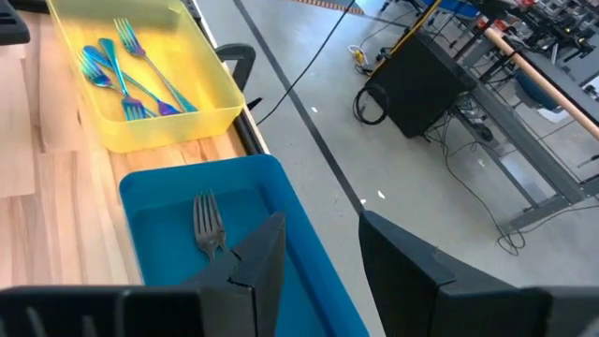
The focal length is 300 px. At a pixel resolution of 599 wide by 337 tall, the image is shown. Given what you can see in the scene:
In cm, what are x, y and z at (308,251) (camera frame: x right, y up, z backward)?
(1.3, -9.9, -37.0)

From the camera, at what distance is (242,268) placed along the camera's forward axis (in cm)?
6.4

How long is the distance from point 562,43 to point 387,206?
1.72 m

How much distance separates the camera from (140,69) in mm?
465

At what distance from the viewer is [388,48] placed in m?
2.94

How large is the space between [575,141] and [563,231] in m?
0.85

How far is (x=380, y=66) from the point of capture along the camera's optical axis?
2259 mm

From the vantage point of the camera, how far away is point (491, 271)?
190.3 centimetres

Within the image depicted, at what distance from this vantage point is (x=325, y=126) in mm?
1998

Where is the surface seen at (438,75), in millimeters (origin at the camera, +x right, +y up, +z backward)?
(940, 635, -2015)

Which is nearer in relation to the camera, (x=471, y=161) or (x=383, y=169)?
(x=383, y=169)

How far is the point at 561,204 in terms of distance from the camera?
77.67 inches

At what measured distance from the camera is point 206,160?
0.43m

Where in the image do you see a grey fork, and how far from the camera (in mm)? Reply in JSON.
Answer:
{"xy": [207, 225], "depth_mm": 365}

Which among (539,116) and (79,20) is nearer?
(79,20)

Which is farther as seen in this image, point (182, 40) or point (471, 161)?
point (471, 161)

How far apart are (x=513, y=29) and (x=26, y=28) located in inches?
109.33

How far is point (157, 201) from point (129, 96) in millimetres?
168
